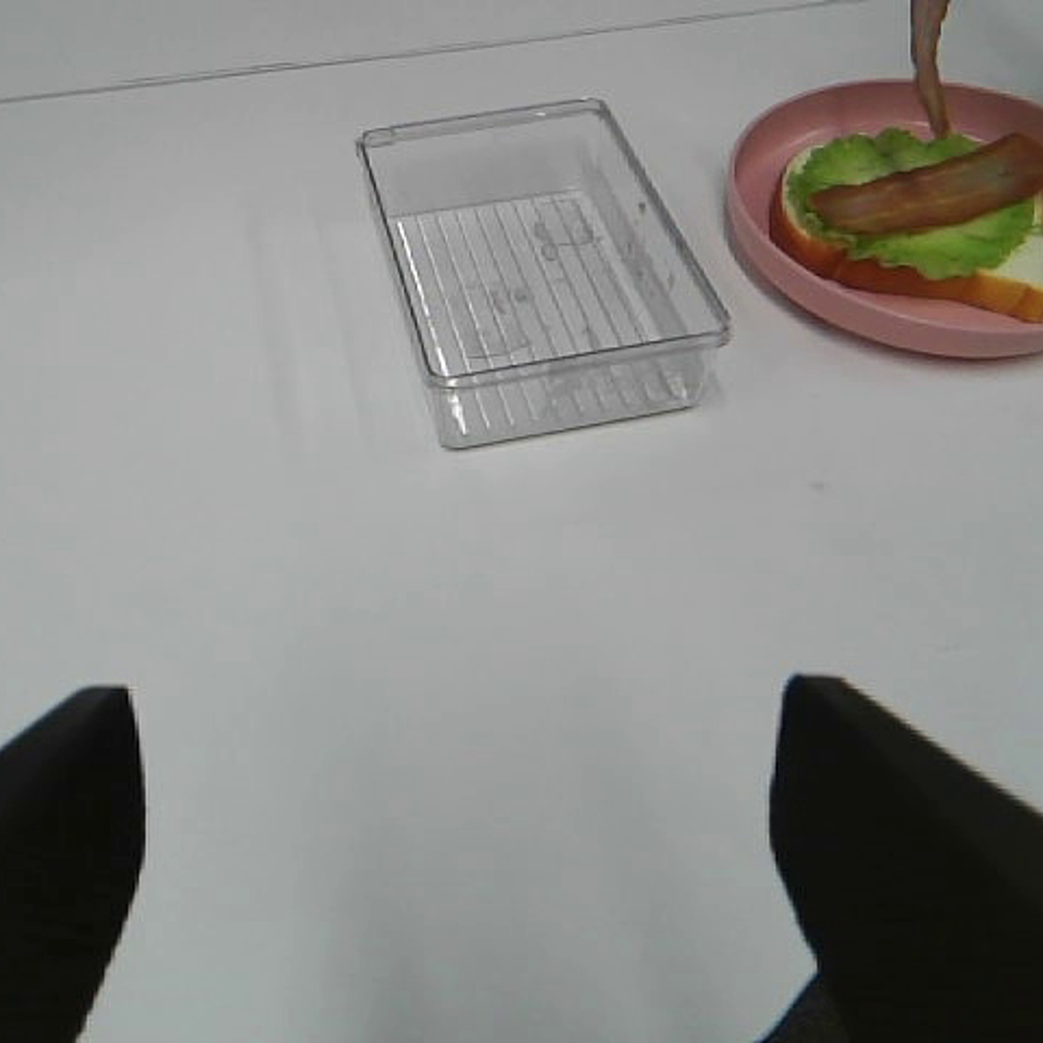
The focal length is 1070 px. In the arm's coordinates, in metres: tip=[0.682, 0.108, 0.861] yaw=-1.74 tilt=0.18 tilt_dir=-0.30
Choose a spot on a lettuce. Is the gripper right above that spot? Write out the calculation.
Lettuce: pixel (976, 244)
Where the gripper would land: (423, 420)
Offset right in the image: about 0.227 m
Offset up in the image: about 0.070 m
Image right, in the arm's axes = (cos(yaw), sin(yaw)) = (cos(-1.74), sin(-1.74)) = (-0.168, -0.986)
Image up, in the arm's axes = (-sin(yaw), cos(yaw)) = (0.986, -0.168)
Move = offset right * image right + offset up * image up = 0.227 * (-0.168, -0.986) + 0.070 * (0.986, -0.168) = (0.031, -0.236) m
New position = tip + move = (0.682, 0.108) + (0.031, -0.236) = (0.713, -0.128) m
Distance to move = sqrt(0.031^2 + (-0.236)^2) = 0.238 m
Lined up (within 0.02 m)? 0.238 >= 0.02, so no
